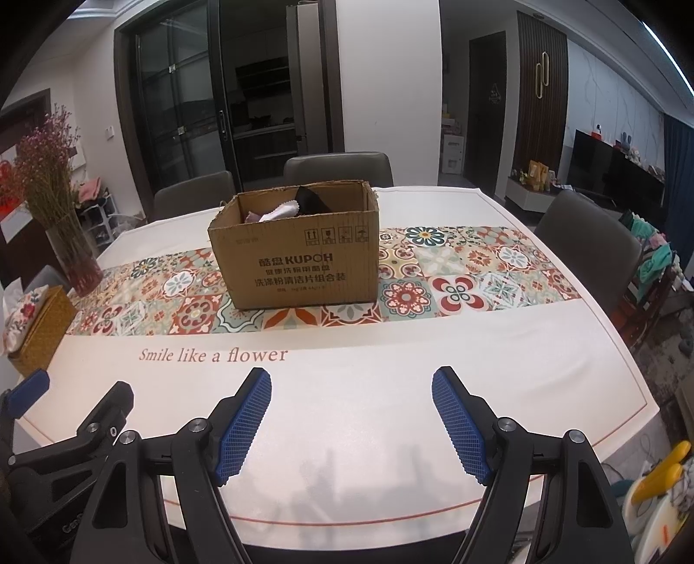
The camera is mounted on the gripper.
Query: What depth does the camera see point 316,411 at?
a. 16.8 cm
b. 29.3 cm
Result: b
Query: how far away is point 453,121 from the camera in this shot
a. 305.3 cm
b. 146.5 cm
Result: a
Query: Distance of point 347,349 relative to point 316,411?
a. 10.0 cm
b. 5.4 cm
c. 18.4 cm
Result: a
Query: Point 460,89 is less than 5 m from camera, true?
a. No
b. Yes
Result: b
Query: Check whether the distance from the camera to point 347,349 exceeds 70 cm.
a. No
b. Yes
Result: a
